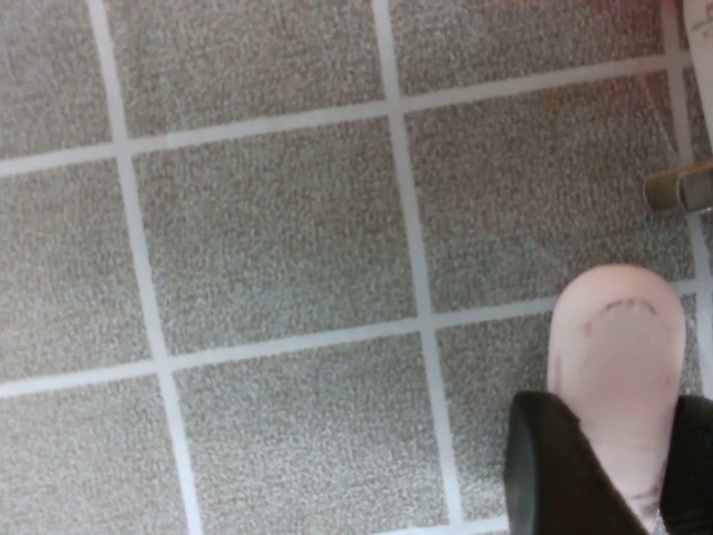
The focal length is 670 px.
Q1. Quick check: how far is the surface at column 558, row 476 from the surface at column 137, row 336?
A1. about 0.088m

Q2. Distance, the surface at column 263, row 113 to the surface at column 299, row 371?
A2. about 0.052m

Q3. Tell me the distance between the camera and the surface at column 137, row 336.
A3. about 0.137m

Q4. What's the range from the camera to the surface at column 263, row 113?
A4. about 0.133m

